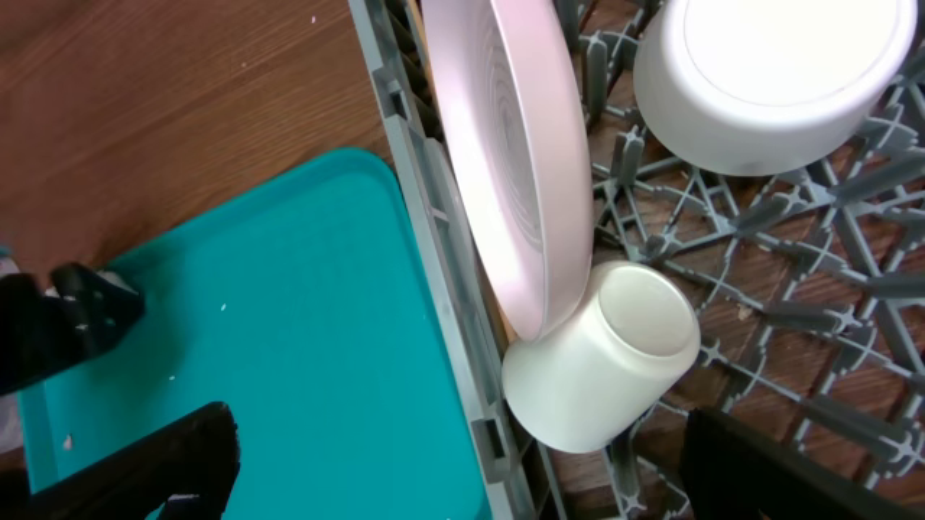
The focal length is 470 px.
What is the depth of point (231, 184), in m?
0.40
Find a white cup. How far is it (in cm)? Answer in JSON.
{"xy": [586, 376], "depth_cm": 19.6}
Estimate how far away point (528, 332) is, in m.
0.22
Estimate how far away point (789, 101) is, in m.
0.20
